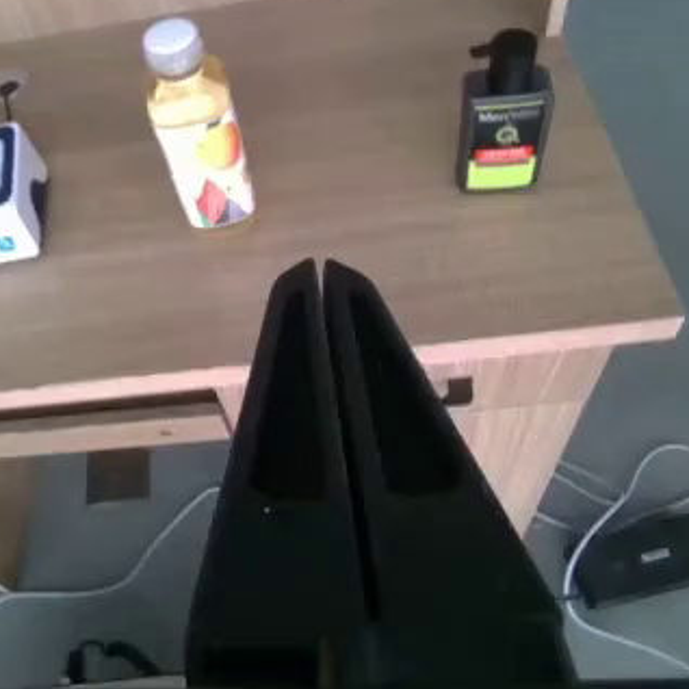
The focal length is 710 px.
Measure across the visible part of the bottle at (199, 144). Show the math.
True size ≈ 17.3 cm
Endpoints: (168, 20), (220, 226)
Size in the image = √((220 - 168)² + (226 - 20)²) = 212 px
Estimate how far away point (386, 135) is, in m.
0.67
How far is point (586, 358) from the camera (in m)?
0.57
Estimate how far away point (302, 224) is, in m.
0.62
